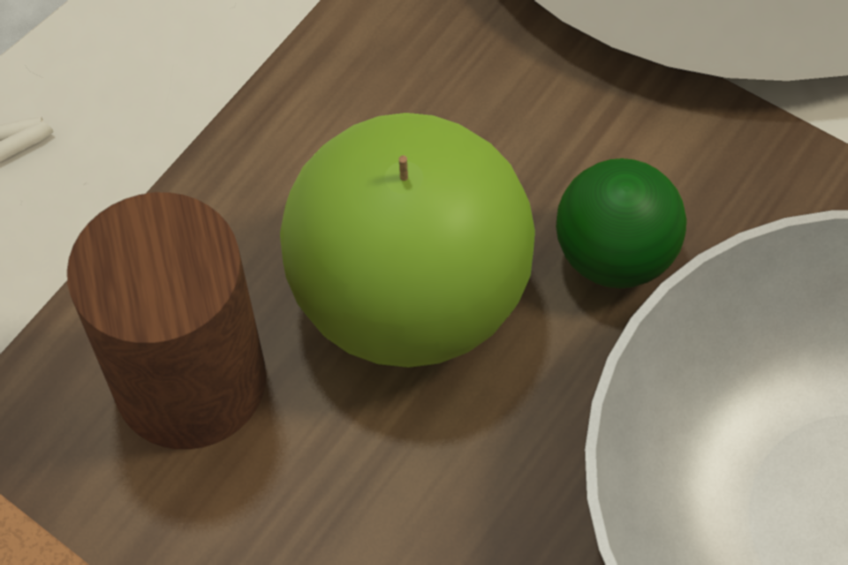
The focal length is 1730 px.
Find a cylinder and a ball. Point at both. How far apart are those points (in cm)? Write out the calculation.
Cylinder: at (170, 318), depth: about 49.3 cm
Ball: at (621, 223), depth: about 54.7 cm
Offset in the image plane: about 13.8 cm
Depth offset = 54.7 - 49.3 = 5.4 cm
Distance = sqrt(offset in the image plane^2 + depth offset^2) = sqrt(13.8^2 + 5.4^2) = 14.8 cm
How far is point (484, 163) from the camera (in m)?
0.527
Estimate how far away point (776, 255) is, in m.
0.548
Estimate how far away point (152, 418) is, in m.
0.536
